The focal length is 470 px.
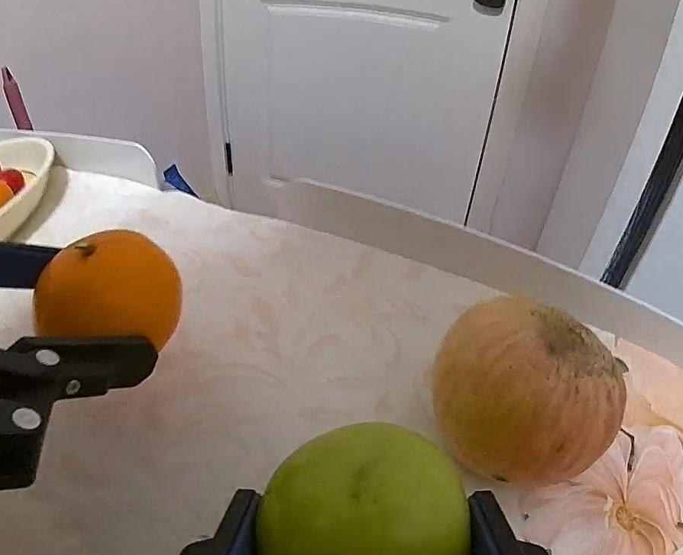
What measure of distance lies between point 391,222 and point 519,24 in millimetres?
851

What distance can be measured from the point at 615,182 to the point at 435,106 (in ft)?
2.86

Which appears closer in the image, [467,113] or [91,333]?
[91,333]

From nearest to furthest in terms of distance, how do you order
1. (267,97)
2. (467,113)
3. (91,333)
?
1. (91,333)
2. (467,113)
3. (267,97)

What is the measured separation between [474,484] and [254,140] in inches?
51.89

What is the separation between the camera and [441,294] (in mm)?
235

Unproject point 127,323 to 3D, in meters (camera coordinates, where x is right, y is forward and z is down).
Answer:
(-0.073, 0.149, 0.013)

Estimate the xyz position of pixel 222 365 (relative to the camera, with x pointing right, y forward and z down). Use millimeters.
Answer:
(-53, 200, 37)

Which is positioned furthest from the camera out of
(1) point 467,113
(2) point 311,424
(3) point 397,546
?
(1) point 467,113

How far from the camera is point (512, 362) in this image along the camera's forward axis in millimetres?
132

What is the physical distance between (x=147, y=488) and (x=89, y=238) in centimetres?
9.7

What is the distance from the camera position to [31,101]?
2.595 feet

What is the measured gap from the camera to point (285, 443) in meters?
0.17

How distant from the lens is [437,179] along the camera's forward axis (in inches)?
45.58

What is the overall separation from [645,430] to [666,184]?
14.6 centimetres

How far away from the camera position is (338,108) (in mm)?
1166

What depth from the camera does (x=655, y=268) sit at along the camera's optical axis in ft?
0.82

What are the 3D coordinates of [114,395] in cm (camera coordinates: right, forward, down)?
(-10.1, 18.4, 4.7)

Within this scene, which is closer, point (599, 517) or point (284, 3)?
point (599, 517)

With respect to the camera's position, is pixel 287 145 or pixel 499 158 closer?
pixel 499 158

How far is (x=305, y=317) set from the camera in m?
0.22

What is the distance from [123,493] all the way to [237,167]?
137.8 centimetres

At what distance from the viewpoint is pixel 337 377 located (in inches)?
7.74
